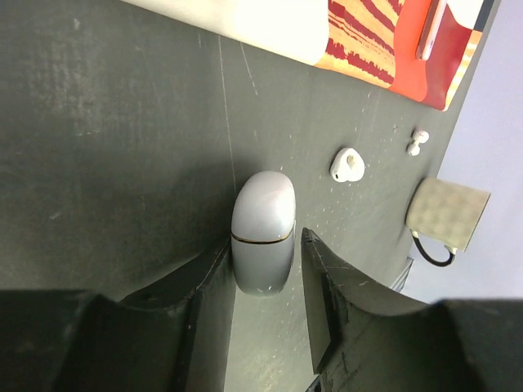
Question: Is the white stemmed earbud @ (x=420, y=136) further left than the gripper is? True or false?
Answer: False.

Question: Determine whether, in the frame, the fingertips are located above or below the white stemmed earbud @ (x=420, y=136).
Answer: Below.

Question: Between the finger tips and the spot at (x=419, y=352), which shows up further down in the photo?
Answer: The spot at (x=419, y=352).

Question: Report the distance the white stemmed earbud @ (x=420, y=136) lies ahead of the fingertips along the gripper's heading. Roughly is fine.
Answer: Around 7 inches.

